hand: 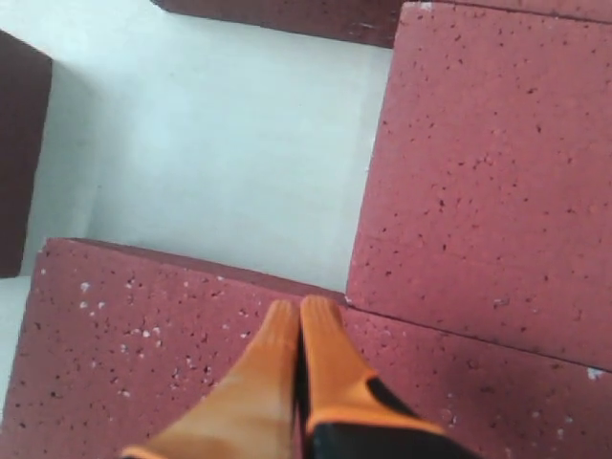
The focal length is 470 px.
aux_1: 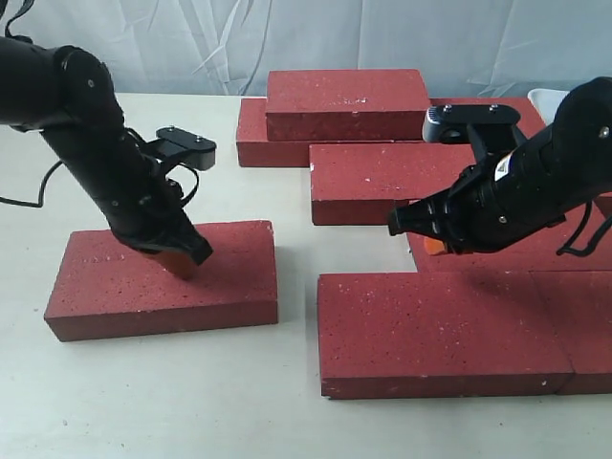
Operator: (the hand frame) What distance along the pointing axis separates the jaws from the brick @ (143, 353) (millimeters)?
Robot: The brick @ (143, 353) lies ahead of the gripper tips, along the gripper axis, by 53 mm.
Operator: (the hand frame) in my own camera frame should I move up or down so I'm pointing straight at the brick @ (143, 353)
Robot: For the jaws to point directly at the brick @ (143, 353), the camera frame direction is down.
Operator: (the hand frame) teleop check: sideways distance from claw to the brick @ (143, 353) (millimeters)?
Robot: In the left-right direction, the brick @ (143, 353) is displaced from the claw by 62 mm left.
